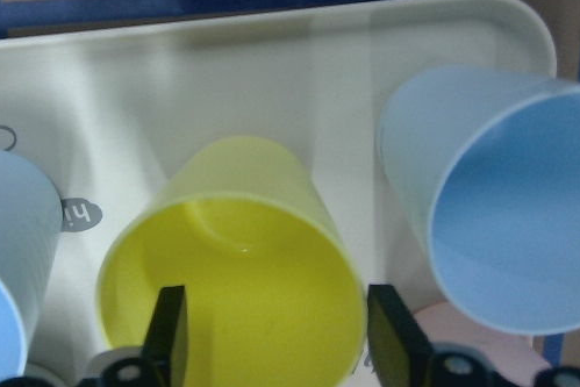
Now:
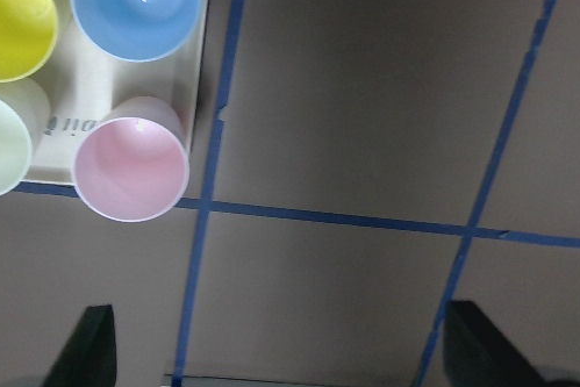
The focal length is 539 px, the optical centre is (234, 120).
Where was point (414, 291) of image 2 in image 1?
out of view
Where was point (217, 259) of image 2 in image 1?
out of view
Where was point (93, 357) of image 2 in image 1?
on the gripper
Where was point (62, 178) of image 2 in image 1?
out of view
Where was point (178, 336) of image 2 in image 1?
out of view
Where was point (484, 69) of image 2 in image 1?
out of view
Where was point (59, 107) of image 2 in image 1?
hidden
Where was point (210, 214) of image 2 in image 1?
out of view
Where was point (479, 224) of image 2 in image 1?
out of view
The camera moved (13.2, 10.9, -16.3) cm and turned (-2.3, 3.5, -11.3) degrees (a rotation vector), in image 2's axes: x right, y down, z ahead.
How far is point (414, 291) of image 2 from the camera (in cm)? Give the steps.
Match in image 1: out of view, so can't triangulate
Estimated depth ≈ 50.8 cm
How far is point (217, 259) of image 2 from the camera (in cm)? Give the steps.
Match in image 1: out of view, so can't triangulate
Estimated depth ≈ 48.5 cm
